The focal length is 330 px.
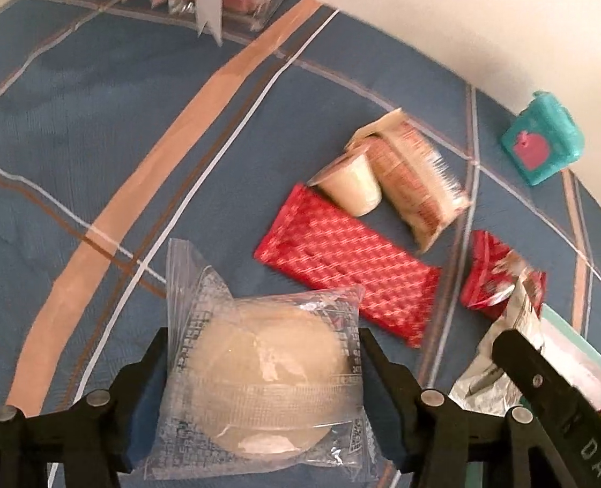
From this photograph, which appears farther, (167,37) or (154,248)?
(167,37)

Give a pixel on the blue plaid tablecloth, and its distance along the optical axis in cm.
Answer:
[49, 139], 18.1 cm

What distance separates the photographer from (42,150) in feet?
0.577

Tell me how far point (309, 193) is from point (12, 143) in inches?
9.07

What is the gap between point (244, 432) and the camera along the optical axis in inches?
3.34

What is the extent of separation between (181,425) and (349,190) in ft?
0.532

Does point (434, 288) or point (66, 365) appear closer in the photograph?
point (66, 365)

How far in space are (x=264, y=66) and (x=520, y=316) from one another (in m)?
0.266

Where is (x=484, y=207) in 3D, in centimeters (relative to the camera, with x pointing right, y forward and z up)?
(17.0, 26.7, 3.4)

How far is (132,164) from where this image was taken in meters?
0.193

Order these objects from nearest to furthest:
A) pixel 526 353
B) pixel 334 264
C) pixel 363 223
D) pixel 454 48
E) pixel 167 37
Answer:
pixel 526 353, pixel 334 264, pixel 363 223, pixel 167 37, pixel 454 48

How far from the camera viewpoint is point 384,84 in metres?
0.292

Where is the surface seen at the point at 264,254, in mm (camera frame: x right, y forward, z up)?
(-21, 192, -6)

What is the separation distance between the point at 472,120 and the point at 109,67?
372mm

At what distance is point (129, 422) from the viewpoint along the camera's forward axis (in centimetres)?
6.0

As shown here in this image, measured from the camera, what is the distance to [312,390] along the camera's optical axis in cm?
9.4

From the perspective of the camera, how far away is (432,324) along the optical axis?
21.3 centimetres

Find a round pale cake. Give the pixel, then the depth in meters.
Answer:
(264, 380), 0.092 meters

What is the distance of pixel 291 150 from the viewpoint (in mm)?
229
